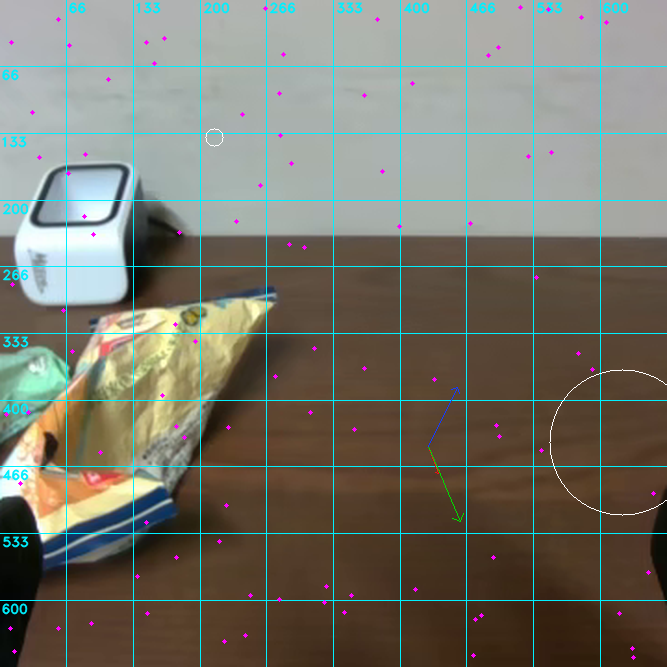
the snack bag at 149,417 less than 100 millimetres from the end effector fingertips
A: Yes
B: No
B
